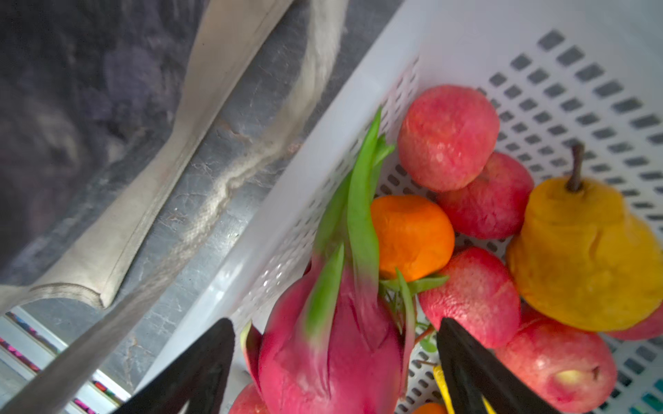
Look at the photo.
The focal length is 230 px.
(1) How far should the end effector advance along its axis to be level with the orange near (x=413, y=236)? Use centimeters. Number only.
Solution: 4.9
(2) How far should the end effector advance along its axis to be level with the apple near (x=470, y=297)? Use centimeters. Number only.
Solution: 3.7
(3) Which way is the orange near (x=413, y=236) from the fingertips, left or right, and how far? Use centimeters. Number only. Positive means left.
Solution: -4.7
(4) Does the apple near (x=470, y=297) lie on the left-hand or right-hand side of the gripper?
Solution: right
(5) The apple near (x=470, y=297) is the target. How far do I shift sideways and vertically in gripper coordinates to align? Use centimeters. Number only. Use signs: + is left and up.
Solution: (-8.2, -2.4)
